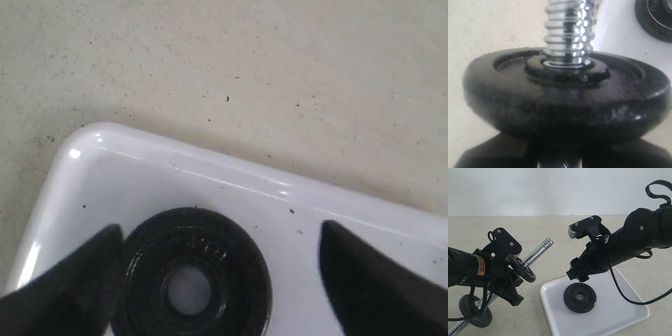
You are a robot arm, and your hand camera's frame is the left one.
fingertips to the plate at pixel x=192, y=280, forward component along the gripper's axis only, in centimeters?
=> It's 6.4 cm.
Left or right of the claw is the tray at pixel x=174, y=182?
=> left
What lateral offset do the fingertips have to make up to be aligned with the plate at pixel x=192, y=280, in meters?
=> 0.018 m left, roughly.
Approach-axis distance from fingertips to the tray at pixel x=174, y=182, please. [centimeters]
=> Around 9.8 cm forward.
